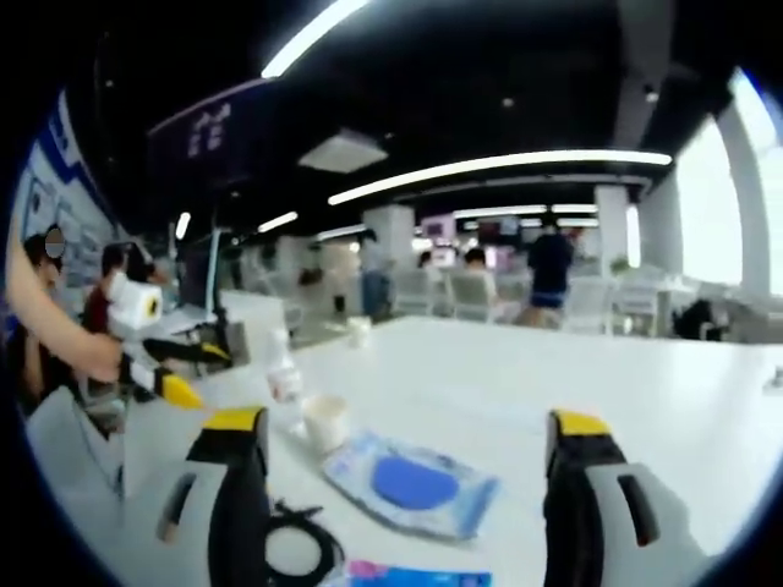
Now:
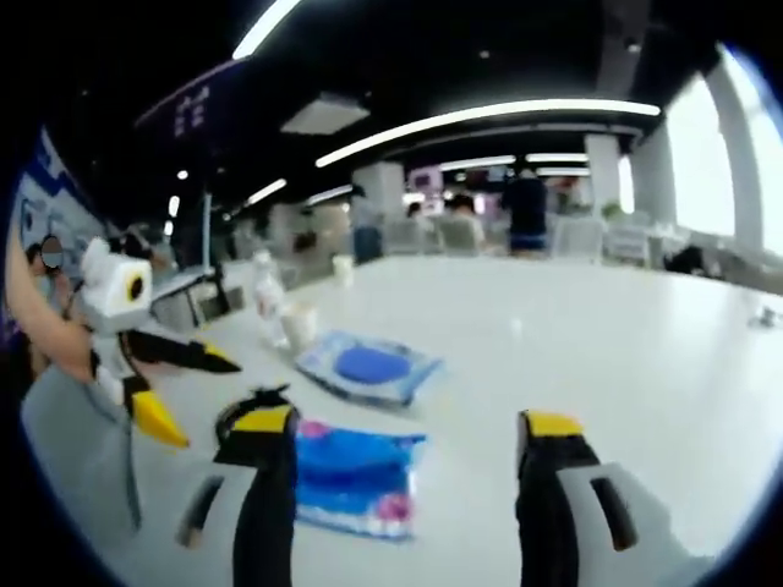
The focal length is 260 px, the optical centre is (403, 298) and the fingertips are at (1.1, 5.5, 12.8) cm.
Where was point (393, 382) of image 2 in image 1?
[443, 508]
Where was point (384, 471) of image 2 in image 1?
out of view
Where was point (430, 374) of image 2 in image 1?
[488, 502]
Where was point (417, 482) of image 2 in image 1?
out of view
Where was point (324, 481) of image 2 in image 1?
out of view
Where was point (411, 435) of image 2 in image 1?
[474, 573]
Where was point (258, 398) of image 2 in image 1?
[286, 517]
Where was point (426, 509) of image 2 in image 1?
out of view
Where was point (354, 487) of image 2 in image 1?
out of view
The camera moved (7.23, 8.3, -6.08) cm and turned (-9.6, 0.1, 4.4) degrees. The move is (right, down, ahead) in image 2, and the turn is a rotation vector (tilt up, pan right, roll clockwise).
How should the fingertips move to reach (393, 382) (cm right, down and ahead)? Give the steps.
In image 1: (443, 508)
Lens distortion: too large to triangulate
Depth by eye: about 30.5 cm
Right of the camera: about -1.3 cm
Down from the camera: about 10.2 cm
Offset = (right, down, depth) - fingertips = (-1.3, 10.2, 30.5) - (1.1, 5.5, 12.8) = (-2.4, 4.7, 17.7) cm
Would the fingertips close on that exact spot? no
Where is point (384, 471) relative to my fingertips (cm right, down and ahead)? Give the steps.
In image 1: out of view, so can't triangulate
Depth by eye: about 17.6 cm
Right of the camera: about -1.5 cm
Down from the camera: about 14.0 cm
Offset = (right, down, depth) - fingertips = (-1.5, 14.0, 17.6) - (1.1, 5.5, 12.8) = (-2.6, 8.5, 4.8) cm
Would the fingertips close on that exact spot? no
